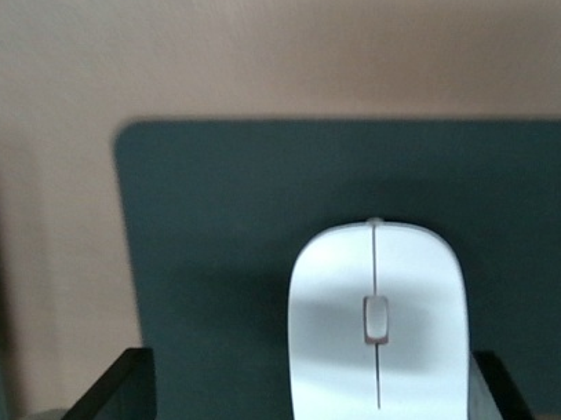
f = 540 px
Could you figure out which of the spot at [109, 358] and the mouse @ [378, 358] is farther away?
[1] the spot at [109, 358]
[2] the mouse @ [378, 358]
[1]
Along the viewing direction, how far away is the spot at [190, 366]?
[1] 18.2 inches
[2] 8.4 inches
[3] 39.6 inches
[2]
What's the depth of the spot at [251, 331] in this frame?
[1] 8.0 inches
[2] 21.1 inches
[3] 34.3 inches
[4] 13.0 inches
[1]
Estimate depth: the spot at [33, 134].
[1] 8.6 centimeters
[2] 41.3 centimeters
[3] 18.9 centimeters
[3]
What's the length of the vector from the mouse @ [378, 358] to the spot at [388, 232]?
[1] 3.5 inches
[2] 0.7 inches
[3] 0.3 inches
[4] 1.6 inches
[4]
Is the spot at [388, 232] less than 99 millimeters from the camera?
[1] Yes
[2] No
[2]
